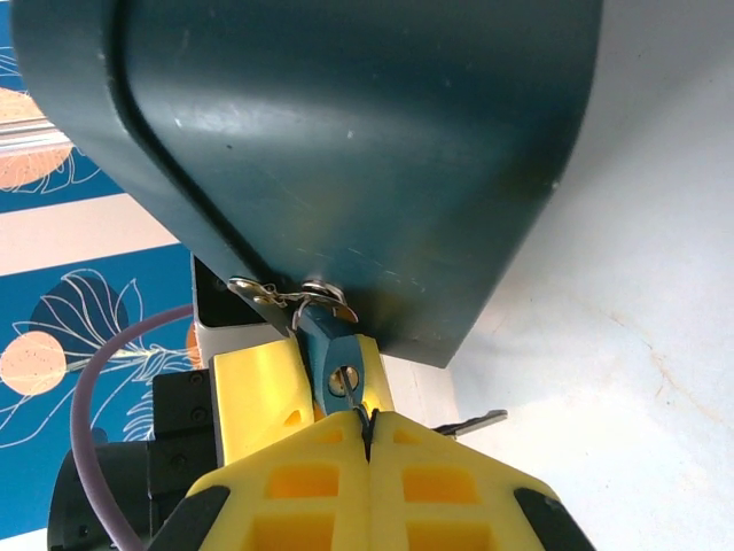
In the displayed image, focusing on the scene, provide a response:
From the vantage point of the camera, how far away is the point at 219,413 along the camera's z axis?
0.413ft

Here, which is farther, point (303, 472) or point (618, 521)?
point (618, 521)

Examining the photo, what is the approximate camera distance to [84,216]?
78.0cm

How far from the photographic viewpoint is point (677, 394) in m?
0.144

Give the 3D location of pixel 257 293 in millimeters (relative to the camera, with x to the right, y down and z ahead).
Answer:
(-29, 5, 123)

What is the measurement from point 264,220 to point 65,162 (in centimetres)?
89.2

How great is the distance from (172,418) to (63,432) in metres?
0.722

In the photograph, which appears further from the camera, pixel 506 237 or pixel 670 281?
pixel 670 281

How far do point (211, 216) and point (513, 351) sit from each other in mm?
214

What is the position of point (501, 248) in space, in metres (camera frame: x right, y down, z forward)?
(0.022, -0.004, 0.073)

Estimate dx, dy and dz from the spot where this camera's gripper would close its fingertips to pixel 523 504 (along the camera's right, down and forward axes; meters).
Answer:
(0.020, -0.003, -0.034)

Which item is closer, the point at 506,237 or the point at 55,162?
the point at 506,237

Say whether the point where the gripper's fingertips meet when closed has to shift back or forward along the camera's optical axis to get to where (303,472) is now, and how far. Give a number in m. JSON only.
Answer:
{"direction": "back", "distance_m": 0.022}

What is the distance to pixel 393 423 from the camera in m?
0.085

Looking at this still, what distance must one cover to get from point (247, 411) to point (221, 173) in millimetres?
75

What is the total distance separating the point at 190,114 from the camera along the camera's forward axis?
56 millimetres

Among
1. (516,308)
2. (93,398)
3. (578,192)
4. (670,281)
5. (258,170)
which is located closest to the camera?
(258,170)

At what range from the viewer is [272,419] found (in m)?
0.116

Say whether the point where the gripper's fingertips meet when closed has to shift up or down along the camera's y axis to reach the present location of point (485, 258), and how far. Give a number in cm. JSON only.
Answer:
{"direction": "up", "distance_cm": 3.7}

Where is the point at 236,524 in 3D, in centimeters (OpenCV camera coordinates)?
(-1.6, 3.1, 5.6)

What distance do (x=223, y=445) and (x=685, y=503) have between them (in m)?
0.151

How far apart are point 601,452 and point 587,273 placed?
0.258ft

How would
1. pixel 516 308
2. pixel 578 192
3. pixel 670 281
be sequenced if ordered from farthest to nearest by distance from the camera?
1. pixel 516 308
2. pixel 578 192
3. pixel 670 281

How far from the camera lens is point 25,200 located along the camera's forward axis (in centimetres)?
77.2

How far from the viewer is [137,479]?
21.5 cm

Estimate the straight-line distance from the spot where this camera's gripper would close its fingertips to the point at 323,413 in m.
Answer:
0.025

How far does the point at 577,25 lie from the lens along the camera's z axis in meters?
0.046
